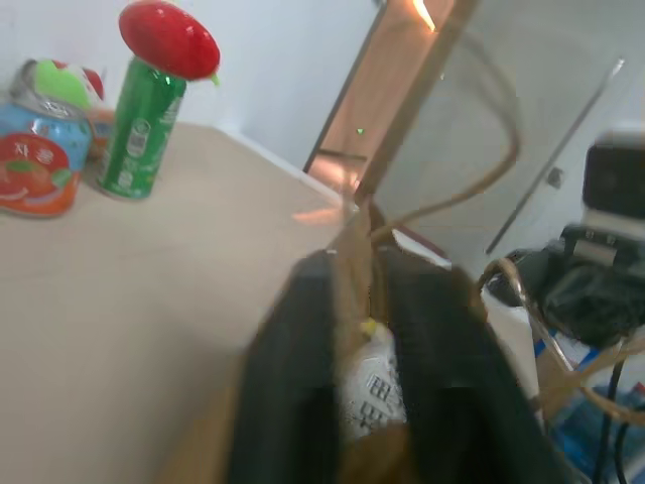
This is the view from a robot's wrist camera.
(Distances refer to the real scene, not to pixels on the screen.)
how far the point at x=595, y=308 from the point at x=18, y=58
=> about 67.8cm
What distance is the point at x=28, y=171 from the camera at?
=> about 30.1cm
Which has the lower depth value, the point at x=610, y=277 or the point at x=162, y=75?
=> the point at x=610, y=277
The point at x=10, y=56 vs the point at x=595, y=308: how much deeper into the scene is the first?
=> about 29.8cm
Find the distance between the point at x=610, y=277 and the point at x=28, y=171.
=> about 39.6cm
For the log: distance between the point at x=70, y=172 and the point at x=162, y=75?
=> about 13.0cm
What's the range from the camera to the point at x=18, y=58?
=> about 51.0cm
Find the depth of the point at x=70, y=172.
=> about 32.0cm
